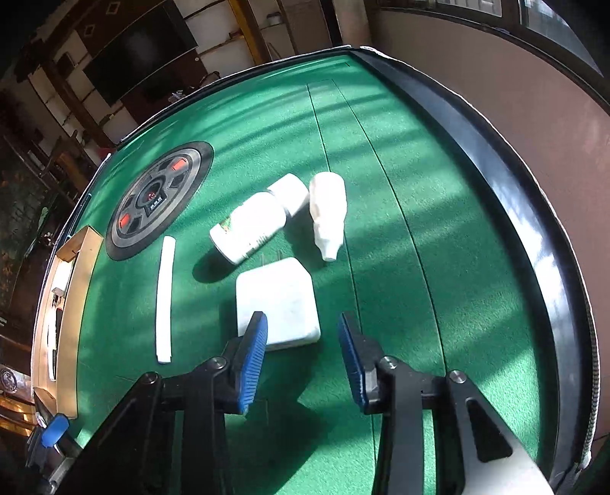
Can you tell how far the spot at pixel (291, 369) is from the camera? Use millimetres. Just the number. 137
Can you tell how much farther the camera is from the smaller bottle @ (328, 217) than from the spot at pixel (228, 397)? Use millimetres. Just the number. 95
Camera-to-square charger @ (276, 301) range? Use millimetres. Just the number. 135
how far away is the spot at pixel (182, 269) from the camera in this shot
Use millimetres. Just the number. 202
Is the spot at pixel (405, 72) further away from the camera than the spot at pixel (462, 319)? Yes.
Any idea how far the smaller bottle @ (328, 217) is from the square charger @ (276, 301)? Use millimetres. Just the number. 66
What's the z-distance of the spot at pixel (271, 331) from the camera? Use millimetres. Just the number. 126
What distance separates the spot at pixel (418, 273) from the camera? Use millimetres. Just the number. 144
